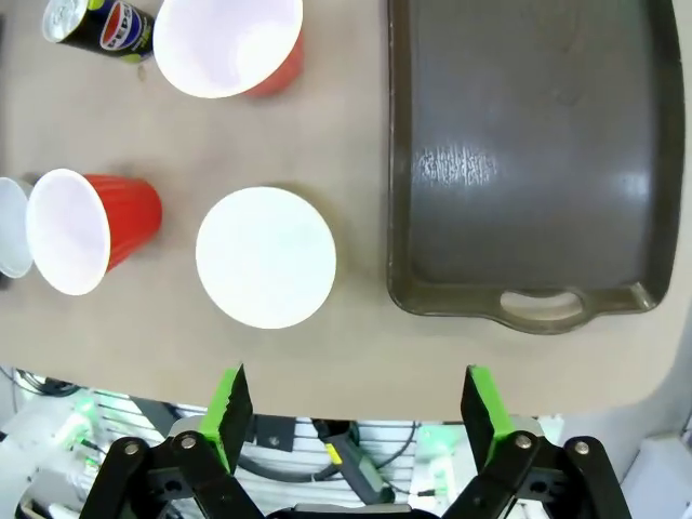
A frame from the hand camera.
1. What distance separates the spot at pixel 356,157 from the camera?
31.8 cm
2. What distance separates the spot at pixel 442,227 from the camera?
32.7 cm
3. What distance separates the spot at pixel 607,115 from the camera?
28.3 cm
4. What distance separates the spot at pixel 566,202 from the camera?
31.1 cm
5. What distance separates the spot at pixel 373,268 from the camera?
34.5 cm
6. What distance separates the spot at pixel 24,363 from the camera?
42.4 cm
